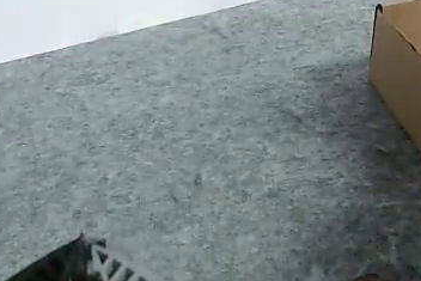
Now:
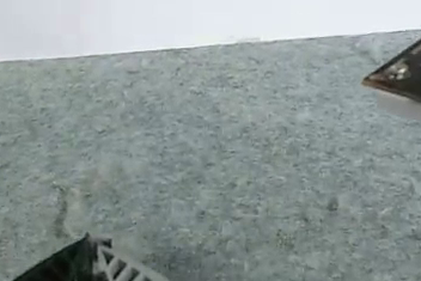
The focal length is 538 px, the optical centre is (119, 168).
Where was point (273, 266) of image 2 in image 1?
[148, 249]
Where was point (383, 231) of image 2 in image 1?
[243, 195]
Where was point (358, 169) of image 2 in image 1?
[217, 141]
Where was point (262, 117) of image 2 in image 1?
[127, 108]
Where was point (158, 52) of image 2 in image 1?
[23, 60]
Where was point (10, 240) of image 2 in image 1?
out of view
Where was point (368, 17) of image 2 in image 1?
out of view
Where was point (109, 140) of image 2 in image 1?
out of view
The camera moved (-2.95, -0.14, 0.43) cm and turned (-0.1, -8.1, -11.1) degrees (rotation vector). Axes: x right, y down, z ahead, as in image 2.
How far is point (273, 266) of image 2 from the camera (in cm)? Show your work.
Same point in image 1: (148, 249)
Lens distortion: small
With the camera's turn undone = (148, 249) rotated by (0.1, 8.1, 11.1) degrees = (208, 261)
Shift in x = 208 − 273 = -65 px
Pixels from centre = 208 − 119 = 89 px
Depth = (focal length × move right − pixels from centre × move ahead) ÷ shift = (538 × (-2.95) − 89 × 0.43) ÷ (-65) = (-1587.1 − 38.27) ÷ (-65) = -1625.37 ÷ (-65) = 25.0 cm
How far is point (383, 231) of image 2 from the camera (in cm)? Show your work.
Same point in image 1: (243, 195)
Lens distortion: small
With the camera's turn undone = (243, 195) rotated by (0.1, 8.1, 11.1) degrees = (318, 227)
Shift in x = 318 − 383 = -65 px
Pixels from centre = 318 − 119 = 199 px
Depth = (focal length × move right − pixels from centre × move ahead) ÷ shift = (538 × (-2.95) − 199 × 0.43) ÷ (-65) = (-1587.1 − 85.57) ÷ (-65) = -1672.67 ÷ (-65) = 25.7 cm
